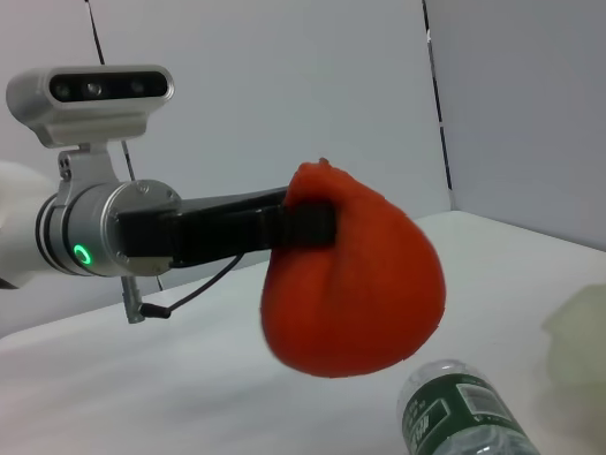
When the spot at pixel 63,38 and the spot at pixel 142,192 are compared by distance to the camera, the closer is the spot at pixel 142,192.
The camera sees the spot at pixel 550,98 at a depth of 28.1 in.
Relative to the camera, the spot at pixel 407,183 sits at a depth of 36.5 in.
In this image, the depth of the spot at pixel 572,445 is roughly 15.9 in.
A string stretched from the spot at pixel 142,192 to the spot at pixel 63,38 would measure 18.9 in.
Seen from the camera, the spot at pixel 97,267 lies at a depth of 15.1 in.
The spot at pixel 437,243 appears at a camera distance of 32.3 in.
